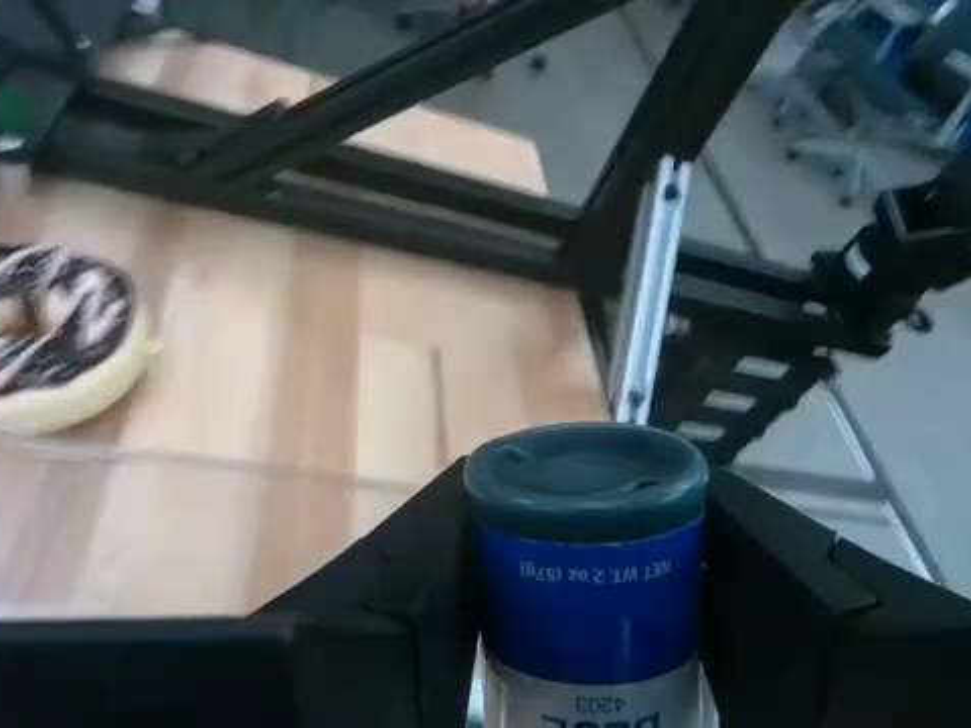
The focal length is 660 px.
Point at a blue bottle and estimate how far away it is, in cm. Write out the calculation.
Position in the image: (585, 557)
Edge pixels: (482, 575), (698, 575)
Span in the image = 698 - 482 = 216 px
True span ≈ 2.7 cm
Distance = focal length * true span / span in the image = 660 * 2.7 / 216 = 8.3 cm
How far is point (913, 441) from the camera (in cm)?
202.7
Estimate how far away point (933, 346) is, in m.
2.52
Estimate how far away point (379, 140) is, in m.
0.46
